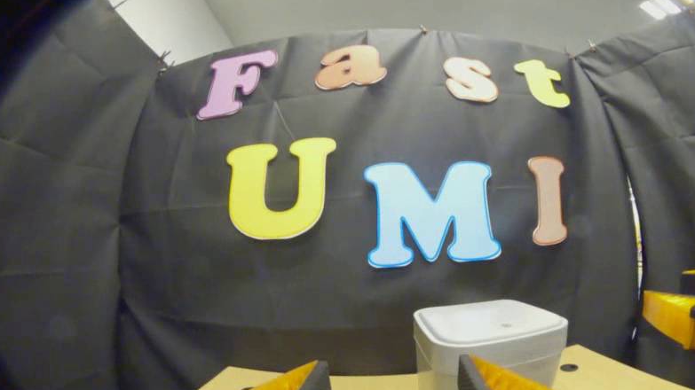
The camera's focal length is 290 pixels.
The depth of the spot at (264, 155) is 88.1 cm.
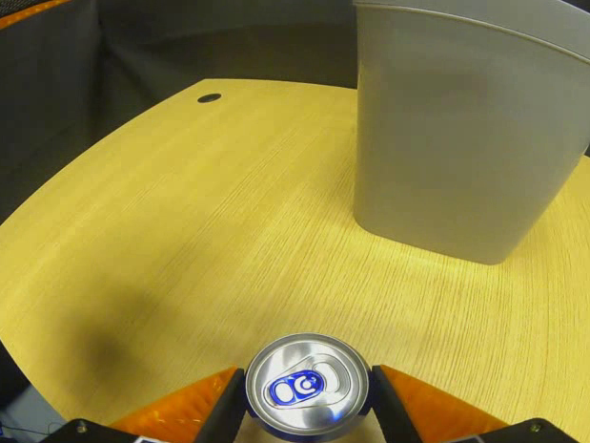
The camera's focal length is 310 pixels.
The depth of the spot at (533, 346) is 19.4 cm.
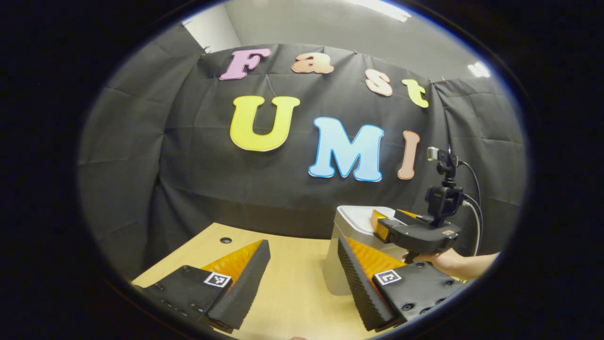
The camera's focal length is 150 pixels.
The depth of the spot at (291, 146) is 71.3 cm.
